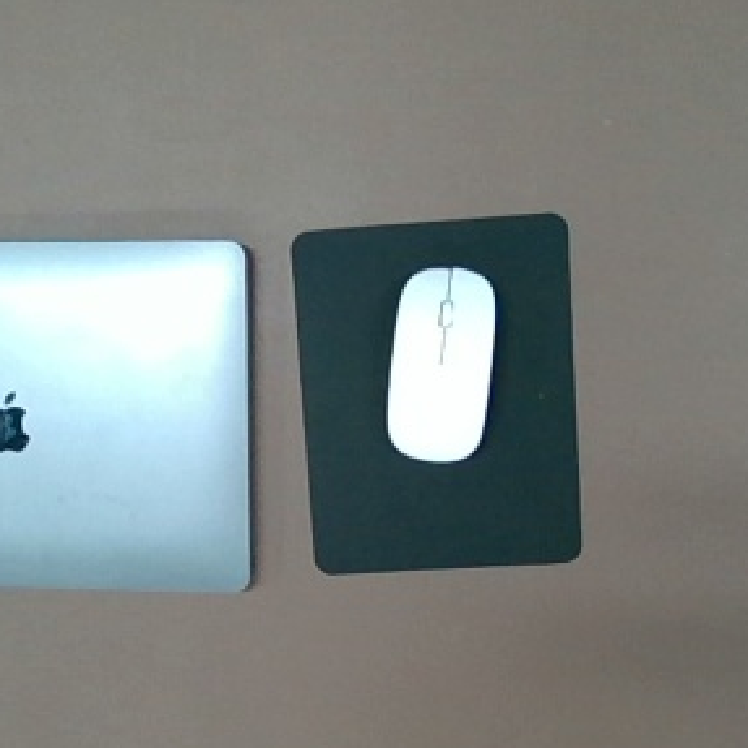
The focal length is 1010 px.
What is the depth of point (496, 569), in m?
0.622
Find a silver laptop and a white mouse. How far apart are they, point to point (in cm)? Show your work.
Silver laptop: at (6, 413), depth ≈ 61.7 cm
White mouse: at (446, 314), depth ≈ 58.3 cm
Difference across the image ≈ 27.3 cm
Depth difference = 61.7 − 58.3 = 3.4 cm
Total distance = √(difference across the image² + depth difference²) = √(27.3² + 3.4²) = 27.5 cm
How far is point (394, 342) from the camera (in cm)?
58.9
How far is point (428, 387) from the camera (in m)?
0.590
